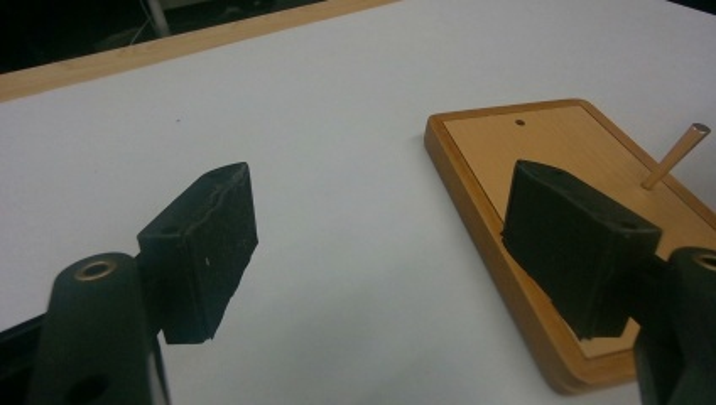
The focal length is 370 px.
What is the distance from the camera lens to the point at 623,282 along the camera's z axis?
74 millimetres

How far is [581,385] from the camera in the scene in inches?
5.52

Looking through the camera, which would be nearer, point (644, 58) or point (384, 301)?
point (384, 301)

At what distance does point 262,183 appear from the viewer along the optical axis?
22.4 centimetres

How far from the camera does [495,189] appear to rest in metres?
0.198

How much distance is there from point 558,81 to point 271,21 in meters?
0.296

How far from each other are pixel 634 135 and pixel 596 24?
21.6cm

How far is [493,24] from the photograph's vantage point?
0.396 m

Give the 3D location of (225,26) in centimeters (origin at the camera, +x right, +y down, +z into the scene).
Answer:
(-14.0, -18.9, 39.0)

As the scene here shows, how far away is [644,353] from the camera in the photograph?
0.214 ft

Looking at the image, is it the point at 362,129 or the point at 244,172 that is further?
the point at 362,129

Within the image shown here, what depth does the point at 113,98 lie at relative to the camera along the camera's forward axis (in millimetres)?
282

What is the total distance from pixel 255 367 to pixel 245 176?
0.093 m

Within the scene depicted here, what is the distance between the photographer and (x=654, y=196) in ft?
0.652

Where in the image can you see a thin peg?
(674, 156)

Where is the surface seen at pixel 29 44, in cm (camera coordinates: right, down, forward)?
(-130.6, -62.8, 145.2)

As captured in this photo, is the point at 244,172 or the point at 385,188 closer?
the point at 244,172

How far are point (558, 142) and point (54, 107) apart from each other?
35.9 cm
